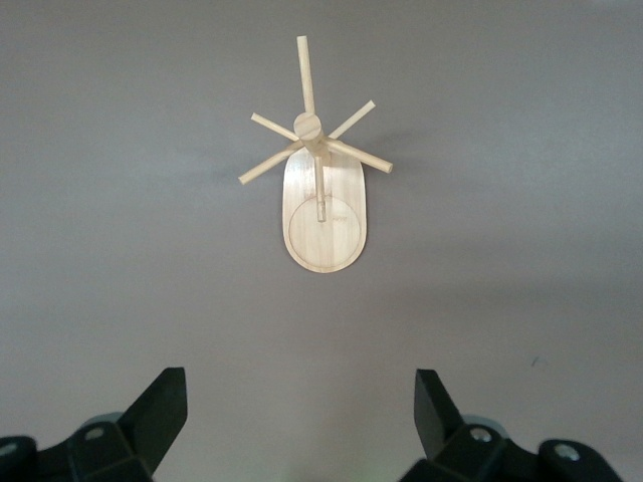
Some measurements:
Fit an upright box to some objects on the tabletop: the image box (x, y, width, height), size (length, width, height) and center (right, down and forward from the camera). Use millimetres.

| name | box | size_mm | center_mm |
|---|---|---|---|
| wooden mug rack | [239, 36, 154, 237] | [221, 212, 289] | [-3, -63, 503] |

